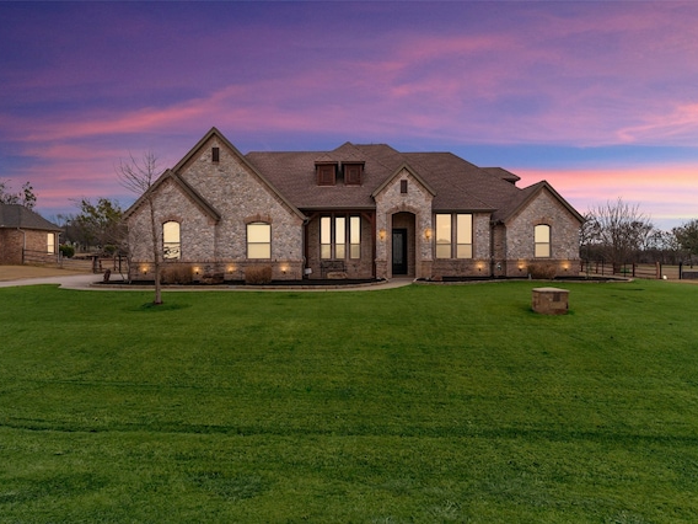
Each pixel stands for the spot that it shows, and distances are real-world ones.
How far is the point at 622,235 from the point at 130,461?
6229cm

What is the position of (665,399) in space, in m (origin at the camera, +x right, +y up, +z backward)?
(5.83, -2.52, -7.01)

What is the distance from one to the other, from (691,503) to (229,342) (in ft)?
29.1

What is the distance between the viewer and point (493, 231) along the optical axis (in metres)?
25.1

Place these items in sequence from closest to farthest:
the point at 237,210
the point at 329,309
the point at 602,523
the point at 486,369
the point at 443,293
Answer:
the point at 602,523, the point at 486,369, the point at 329,309, the point at 443,293, the point at 237,210

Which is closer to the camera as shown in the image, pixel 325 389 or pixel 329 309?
pixel 325 389

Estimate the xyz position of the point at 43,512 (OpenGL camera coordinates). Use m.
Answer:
(-3.28, -2.68, -3.92)

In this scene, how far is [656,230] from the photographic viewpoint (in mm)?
73812

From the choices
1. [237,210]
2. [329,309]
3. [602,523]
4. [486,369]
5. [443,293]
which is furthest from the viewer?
[237,210]

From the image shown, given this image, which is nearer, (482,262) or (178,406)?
(178,406)

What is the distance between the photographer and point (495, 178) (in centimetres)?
2862

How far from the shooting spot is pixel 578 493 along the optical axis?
4.49 meters

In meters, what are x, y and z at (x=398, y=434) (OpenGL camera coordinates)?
(0.77, -2.68, -5.81)

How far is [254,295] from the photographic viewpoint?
16.3m

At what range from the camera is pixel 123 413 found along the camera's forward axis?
6.38 metres

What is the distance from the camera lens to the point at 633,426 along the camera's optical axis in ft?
20.1

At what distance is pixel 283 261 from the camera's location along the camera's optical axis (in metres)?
22.6

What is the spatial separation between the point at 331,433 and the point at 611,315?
11.1 metres

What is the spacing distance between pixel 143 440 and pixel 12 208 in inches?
1746

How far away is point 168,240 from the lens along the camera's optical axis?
2231 cm

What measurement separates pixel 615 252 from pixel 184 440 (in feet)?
147

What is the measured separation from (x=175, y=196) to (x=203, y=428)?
1914 centimetres

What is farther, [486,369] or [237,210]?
[237,210]
